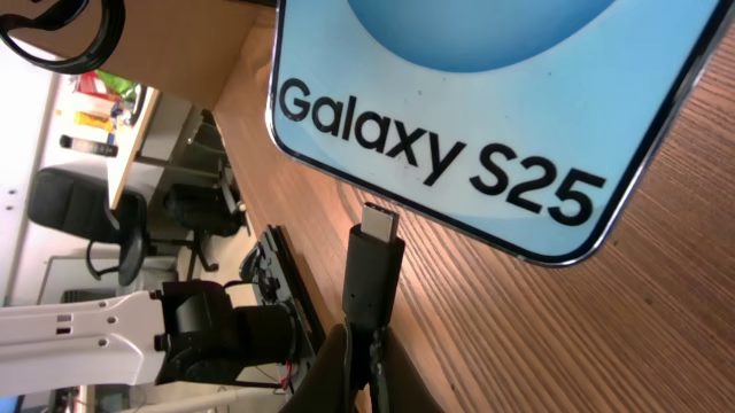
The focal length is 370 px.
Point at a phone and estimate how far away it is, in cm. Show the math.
Location: (484, 108)
Edge pixels: (271, 133), (664, 133)
Apparent size = 664 - 271 = 393 px
True size ≈ 6.9 cm
Distance from the camera = focal length * true size / apparent size = 370 * 6.9 / 393 = 6.5 cm
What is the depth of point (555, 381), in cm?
24.3
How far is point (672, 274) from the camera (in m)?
0.207
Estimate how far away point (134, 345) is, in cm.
28.6
